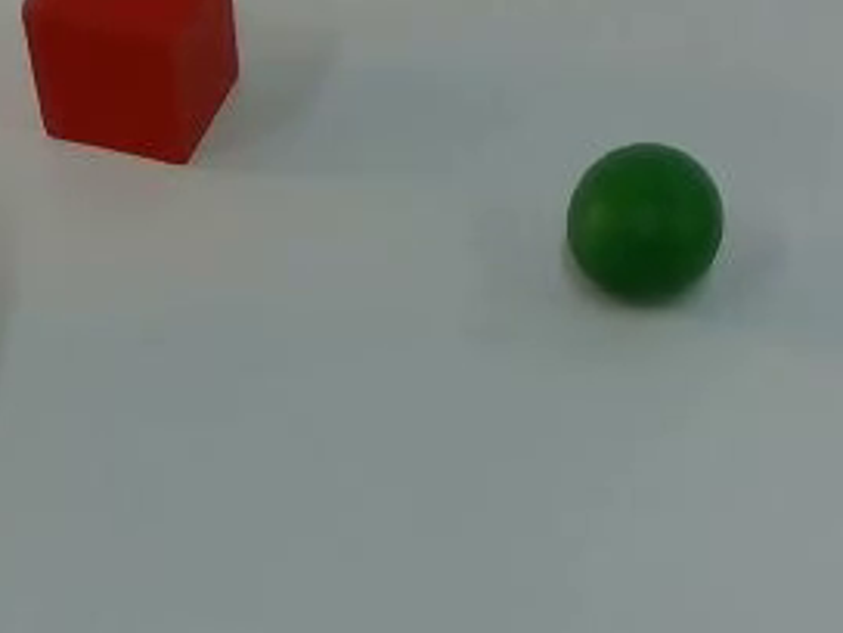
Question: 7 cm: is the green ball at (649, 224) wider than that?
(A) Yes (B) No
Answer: B

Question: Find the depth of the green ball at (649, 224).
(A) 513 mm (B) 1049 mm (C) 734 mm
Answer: A

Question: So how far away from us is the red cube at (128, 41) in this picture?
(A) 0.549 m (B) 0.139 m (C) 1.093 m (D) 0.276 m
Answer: A

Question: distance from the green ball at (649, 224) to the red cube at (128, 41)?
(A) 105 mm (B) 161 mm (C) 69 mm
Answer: B

